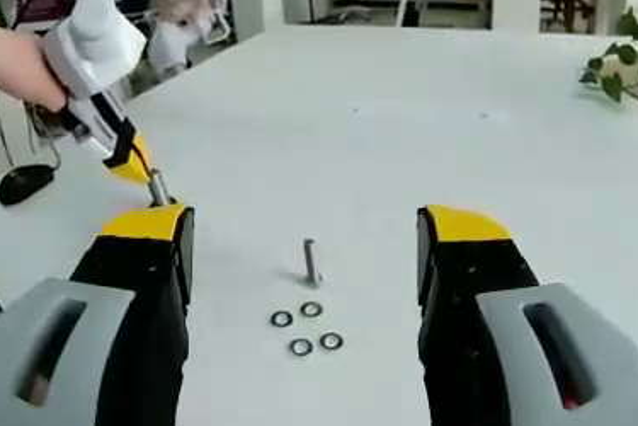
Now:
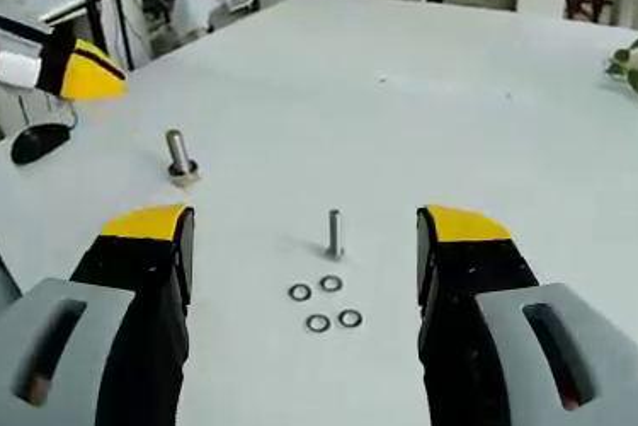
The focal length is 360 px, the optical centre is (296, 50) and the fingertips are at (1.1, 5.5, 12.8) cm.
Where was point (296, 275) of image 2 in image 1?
[278, 302]
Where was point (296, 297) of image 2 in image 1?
[278, 323]
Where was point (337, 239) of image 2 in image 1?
[314, 267]
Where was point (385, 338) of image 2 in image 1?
[366, 358]
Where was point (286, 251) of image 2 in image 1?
[267, 280]
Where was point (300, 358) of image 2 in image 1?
[284, 380]
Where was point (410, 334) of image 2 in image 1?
[410, 336]
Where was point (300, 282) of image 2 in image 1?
[281, 309]
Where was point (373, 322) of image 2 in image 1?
[354, 344]
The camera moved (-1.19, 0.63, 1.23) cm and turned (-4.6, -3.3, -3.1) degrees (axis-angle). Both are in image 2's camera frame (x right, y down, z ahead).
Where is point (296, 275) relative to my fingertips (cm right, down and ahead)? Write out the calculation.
In image 1: (278, 302)
Lens distortion: too large to triangulate
Estimated depth ≈ 26.6 cm
Right of the camera ≈ 0.0 cm
Down from the camera ≈ 19.3 cm
Offset = (right, down, depth) - fingertips = (0.0, 19.3, 26.6) - (1.1, 5.5, 12.8) = (-1.1, 13.8, 13.8) cm
Would closing now pinch that exact spot? no
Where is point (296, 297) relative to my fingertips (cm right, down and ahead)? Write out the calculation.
In image 1: (278, 323)
Lens distortion: too large to triangulate
Estimated depth ≈ 24.5 cm
Right of the camera ≈ 0.0 cm
Down from the camera ≈ 20.2 cm
Offset = (right, down, depth) - fingertips = (0.0, 20.2, 24.5) - (1.1, 5.5, 12.8) = (-1.1, 14.7, 11.7) cm
Would closing now pinch that exact spot? no
